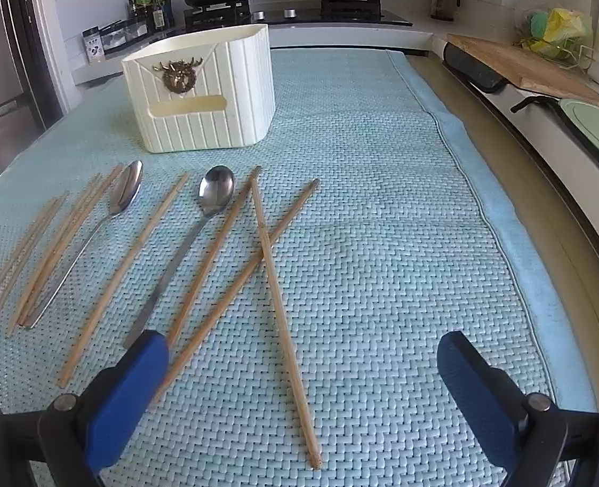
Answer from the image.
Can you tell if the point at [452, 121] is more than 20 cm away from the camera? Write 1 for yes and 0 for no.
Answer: 1
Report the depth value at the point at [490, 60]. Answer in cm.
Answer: 39.4 cm
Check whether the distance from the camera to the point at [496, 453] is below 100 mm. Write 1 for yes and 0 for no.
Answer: 1
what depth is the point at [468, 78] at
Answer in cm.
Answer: 46.2 cm
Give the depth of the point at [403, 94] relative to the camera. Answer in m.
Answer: 0.464 m
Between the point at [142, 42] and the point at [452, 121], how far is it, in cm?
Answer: 100.8 cm
